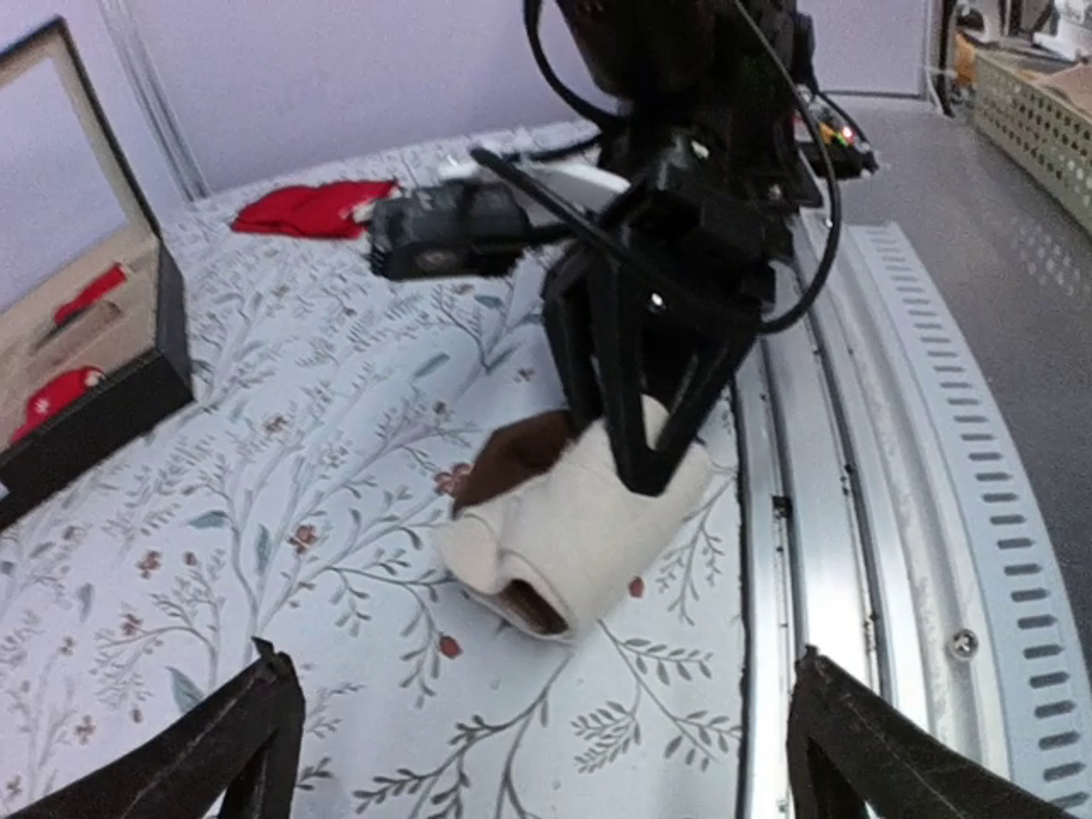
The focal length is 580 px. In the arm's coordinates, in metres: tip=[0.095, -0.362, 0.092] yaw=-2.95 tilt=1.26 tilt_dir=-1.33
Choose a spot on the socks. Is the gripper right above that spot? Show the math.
Socks: pixel (572, 514)
Spot straight below the gripper: (591, 775)
Error right in the image ~ 0.002 m
Error up in the image ~ 0.071 m
Image right, in the arm's axes = (cos(yaw), sin(yaw)) = (cos(-2.95), sin(-2.95)) = (-0.982, -0.190)
Image up, in the arm's axes = (-sin(yaw), cos(yaw)) = (0.190, -0.982)
Move = error right * image right + error up * image up = 0.002 * (-0.982, -0.190) + 0.071 * (0.190, -0.982) = (0.012, -0.070) m
Goal = tip + move = (0.095, -0.362) + (0.012, -0.070) = (0.107, -0.432) m
Distance to move = sqrt(0.012**2 + (-0.070)**2) = 0.071 m
Lined up (within 0.02 m)? 0.071 >= 0.02, so no
